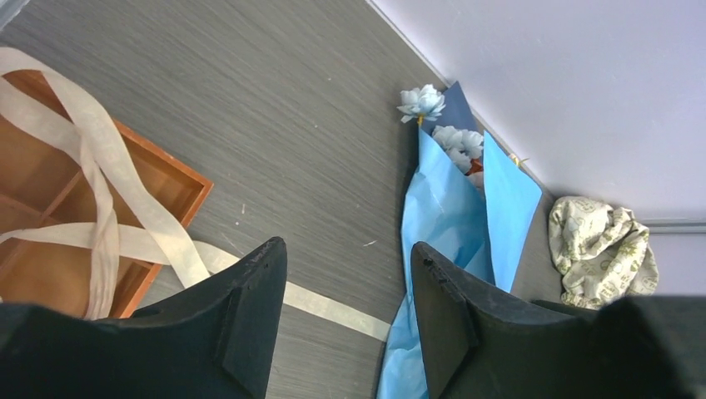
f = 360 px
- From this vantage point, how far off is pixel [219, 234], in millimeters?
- Roughly 380 millimeters.
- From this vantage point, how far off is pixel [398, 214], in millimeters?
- Roughly 539 millimeters.
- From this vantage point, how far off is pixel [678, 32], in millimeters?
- Roughly 463 millimeters.
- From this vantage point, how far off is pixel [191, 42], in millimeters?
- Roughly 377 millimeters.
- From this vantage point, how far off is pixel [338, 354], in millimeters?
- Roughly 456 millimeters.
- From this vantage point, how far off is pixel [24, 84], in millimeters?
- Roughly 268 millimeters.
